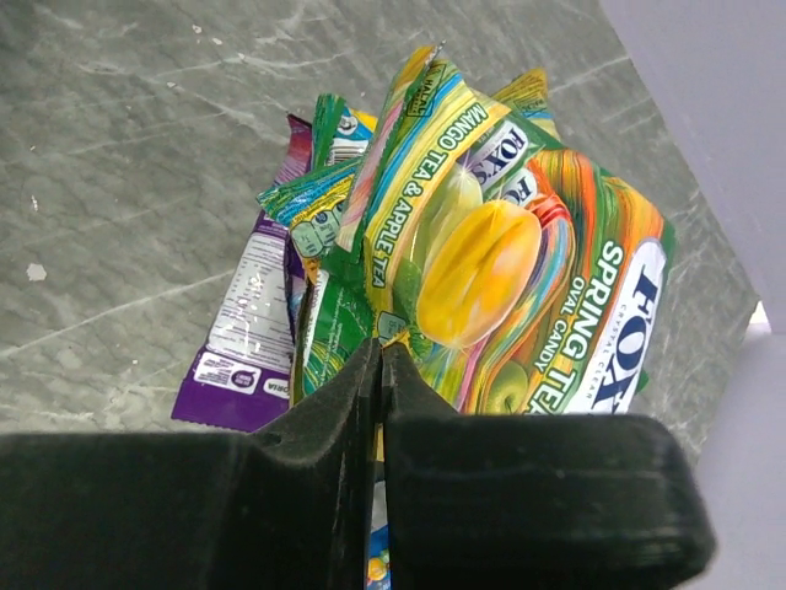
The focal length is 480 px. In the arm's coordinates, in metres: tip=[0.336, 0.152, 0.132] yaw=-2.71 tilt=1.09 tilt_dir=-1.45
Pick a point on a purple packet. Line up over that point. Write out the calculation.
Purple packet: at (236, 384)
Going straight down, the gripper lands at: (286, 347)
Error right in the image ≈ -0.020 m
Error up in the image ≈ -0.018 m
Image right, in the arm's axes = (cos(yaw), sin(yaw)) = (cos(-2.71), sin(-2.71)) = (-0.908, -0.418)
Image up, in the arm's axes = (-sin(yaw), cos(yaw)) = (0.418, -0.908)
Move = error right · image right + error up · image up = -0.020 · (-0.908, -0.418) + (-0.018) · (0.418, -0.908) = (0.011, 0.025) m
New position = tip + move = (0.336, 0.152) + (0.011, 0.025) = (0.347, 0.177) m
Distance to move = √(0.011² + 0.025²) = 0.027 m
Lined up before the move (within 0.02 m)? 0.027 ≥ 0.02, so no
